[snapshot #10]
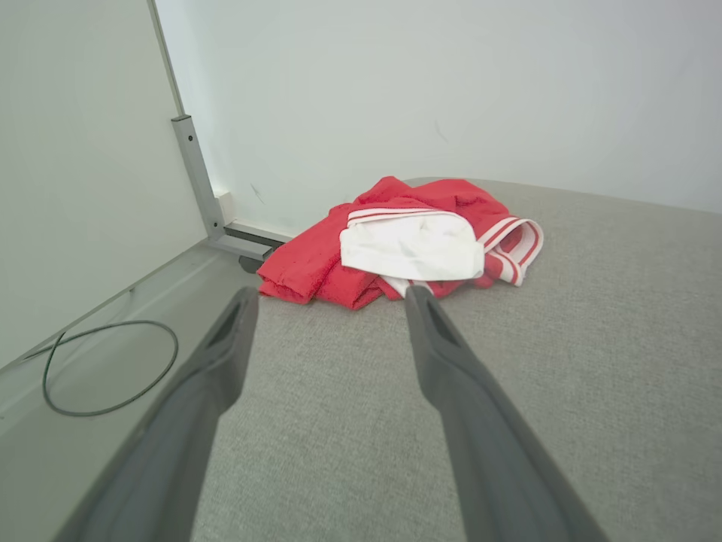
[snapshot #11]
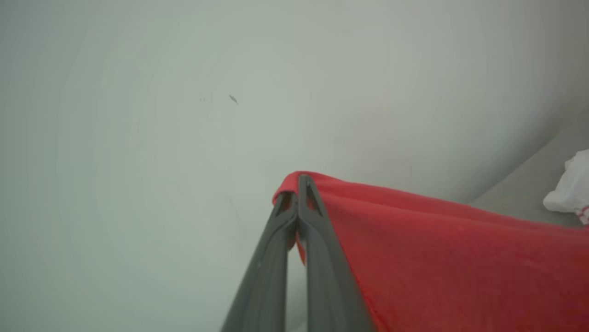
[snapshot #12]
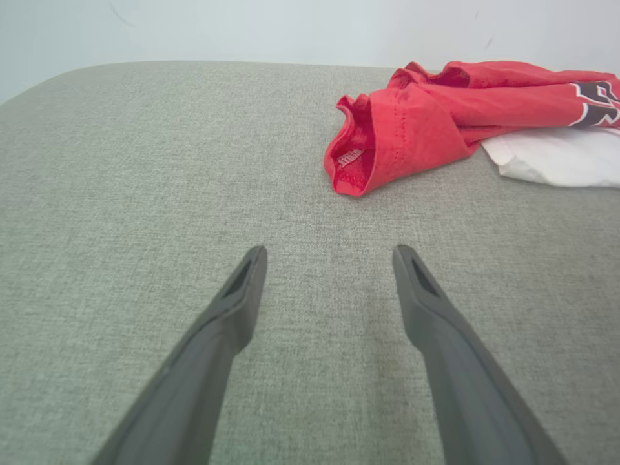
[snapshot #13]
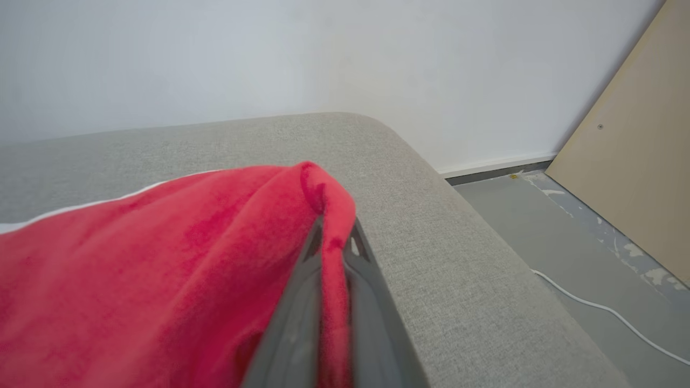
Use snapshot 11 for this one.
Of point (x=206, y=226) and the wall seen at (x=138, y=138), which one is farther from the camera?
Point (x=206, y=226).
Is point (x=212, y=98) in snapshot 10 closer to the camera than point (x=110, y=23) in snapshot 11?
Nope.
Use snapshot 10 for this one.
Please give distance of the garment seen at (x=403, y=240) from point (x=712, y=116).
Roughly 520 mm.
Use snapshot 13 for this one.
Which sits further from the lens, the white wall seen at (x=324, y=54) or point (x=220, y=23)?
The white wall seen at (x=324, y=54).
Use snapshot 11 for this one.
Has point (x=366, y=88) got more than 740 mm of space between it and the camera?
Nope.
